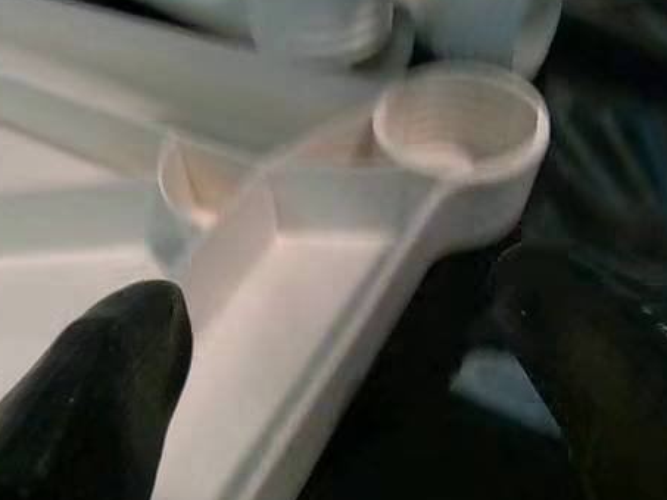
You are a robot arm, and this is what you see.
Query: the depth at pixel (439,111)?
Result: 8 inches
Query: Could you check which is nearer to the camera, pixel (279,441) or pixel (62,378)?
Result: Pixel (62,378)
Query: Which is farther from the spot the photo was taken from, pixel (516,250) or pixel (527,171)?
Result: Pixel (527,171)
